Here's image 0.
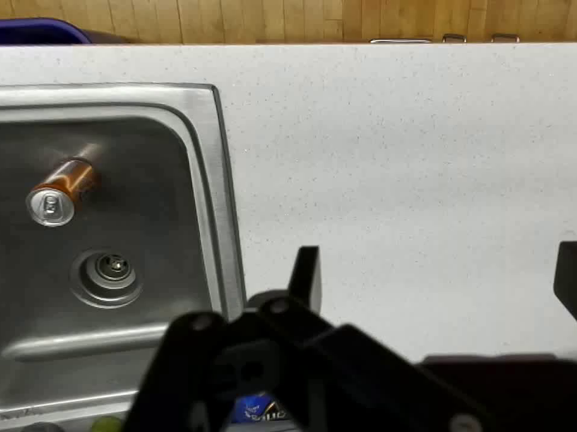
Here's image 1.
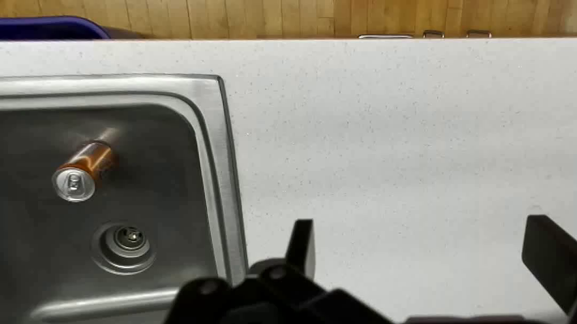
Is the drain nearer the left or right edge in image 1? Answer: left
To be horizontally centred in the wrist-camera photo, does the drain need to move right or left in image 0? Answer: right
